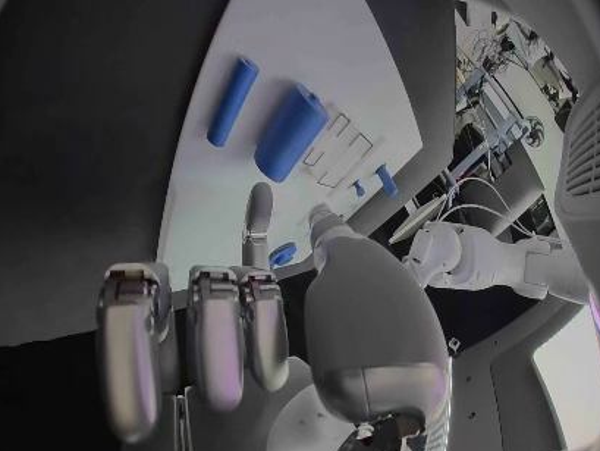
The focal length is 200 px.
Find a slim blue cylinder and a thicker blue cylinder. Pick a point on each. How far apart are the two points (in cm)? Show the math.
Slim blue cylinder: pixel (232, 100), depth ≈ 10.3 cm
Thicker blue cylinder: pixel (289, 134), depth ≈ 13.0 cm
Difference in the image plane ≈ 3.5 cm
Depth difference = 13.0 - 10.3 = 2.7 cm
Straight-line distance = sqrt(difference in the image plane^2 + depth difference^2) = sqrt(3.5^2 + 2.7^2) = 4.4 cm
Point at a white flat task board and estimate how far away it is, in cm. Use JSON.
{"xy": [285, 87], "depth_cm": 12.7}
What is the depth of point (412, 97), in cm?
19.5
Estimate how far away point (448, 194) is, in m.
1.172
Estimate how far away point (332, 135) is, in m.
0.174
